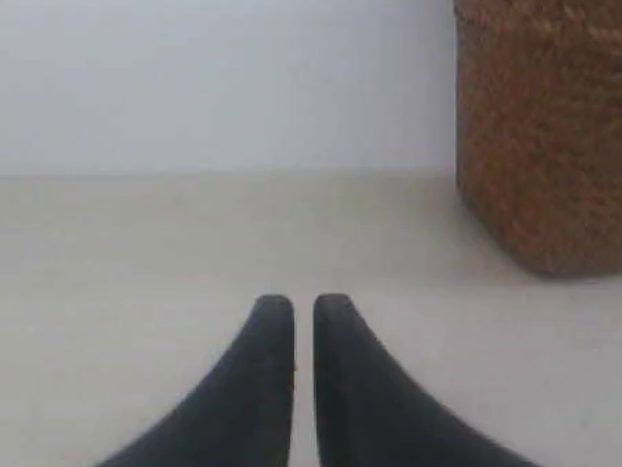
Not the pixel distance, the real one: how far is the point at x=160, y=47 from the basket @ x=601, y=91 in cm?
37.2 centimetres.
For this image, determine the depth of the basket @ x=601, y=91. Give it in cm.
43.5 centimetres.
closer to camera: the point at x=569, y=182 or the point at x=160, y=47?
The point at x=569, y=182.
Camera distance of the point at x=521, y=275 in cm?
52.0 centimetres.
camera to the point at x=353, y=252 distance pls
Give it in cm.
54.6 centimetres.
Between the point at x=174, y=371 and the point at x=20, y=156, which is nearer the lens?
The point at x=174, y=371.
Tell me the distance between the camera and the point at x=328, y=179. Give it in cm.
65.3 centimetres.
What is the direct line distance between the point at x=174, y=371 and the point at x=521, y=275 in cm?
26.4 centimetres.
